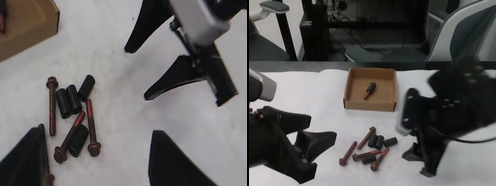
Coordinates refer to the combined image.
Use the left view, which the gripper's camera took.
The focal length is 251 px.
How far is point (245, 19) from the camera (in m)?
0.473
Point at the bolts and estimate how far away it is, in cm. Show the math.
Location: (52, 107)
Edges: (52, 76), (52, 136)
Span in pixels = 136 - 76 = 60 px
Real span ~ 8.0 cm
Depth = focal length * real span / span in pixels = 251 * 8.0 / 60 = 33.5 cm
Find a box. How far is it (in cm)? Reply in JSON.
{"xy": [19, 38], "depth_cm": 32.9}
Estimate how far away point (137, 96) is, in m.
0.360
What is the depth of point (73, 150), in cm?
30.0
